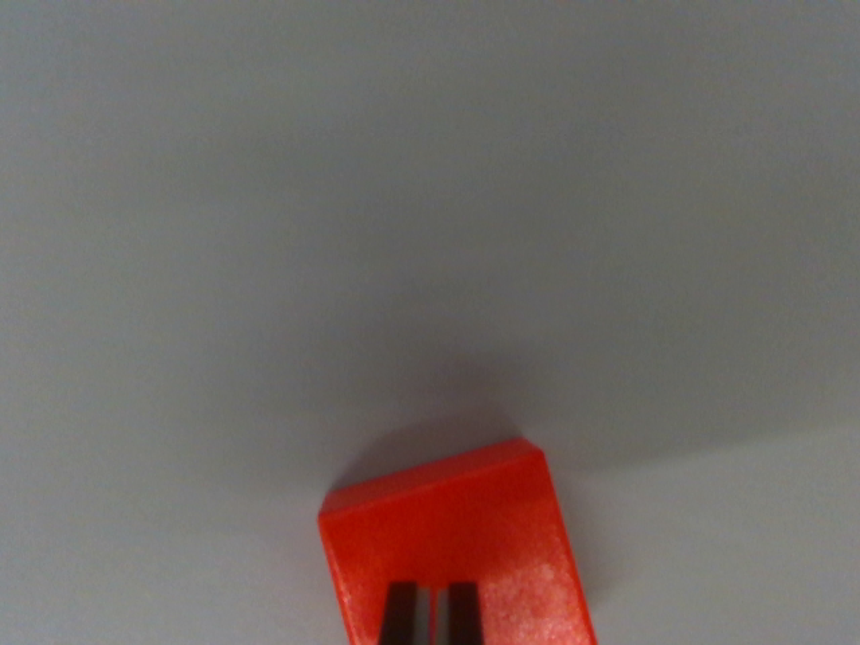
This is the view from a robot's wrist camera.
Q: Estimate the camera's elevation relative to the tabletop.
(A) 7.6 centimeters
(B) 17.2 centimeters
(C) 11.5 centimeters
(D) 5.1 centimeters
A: (B)
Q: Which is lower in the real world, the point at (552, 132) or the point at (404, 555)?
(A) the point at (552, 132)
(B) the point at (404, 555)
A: (A)
